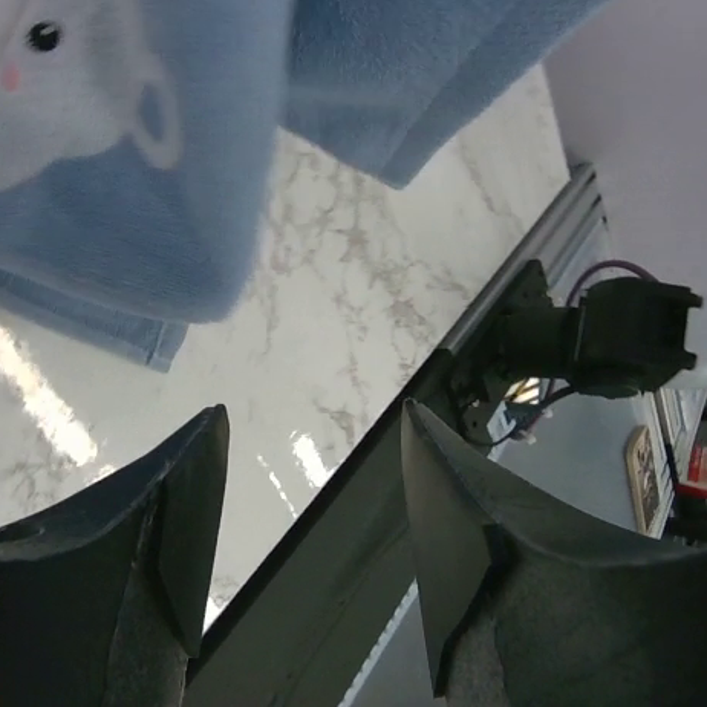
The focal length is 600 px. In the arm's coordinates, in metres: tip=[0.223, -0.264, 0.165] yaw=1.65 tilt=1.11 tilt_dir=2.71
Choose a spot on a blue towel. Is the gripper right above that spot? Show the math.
Blue towel: at (72, 198)
Going straight down, the gripper lands at: (57, 389)
Error right in the image ≈ -0.018 m (as if seen from straight overhead; perspective puts the point's pixel right of the landing spot)
Error up in the image ≈ 0.071 m
Image right, in the arm's axes = (cos(yaw), sin(yaw)) = (cos(1.65), sin(1.65)) = (-0.079, 0.997)
Image up, in the arm's axes = (-sin(yaw), cos(yaw)) = (-0.997, -0.079)
Move = error right · image right + error up · image up = -0.018 · (-0.079, 0.997) + 0.071 · (-0.997, -0.079) = (-0.069, -0.024) m
New position = tip + move = (0.223, -0.264) + (-0.069, -0.024) = (0.154, -0.288) m
Distance to move = √((-0.069)² + (-0.024)²) = 0.073 m
Lined up (within 0.02 m)? 0.073 ≥ 0.02, so no
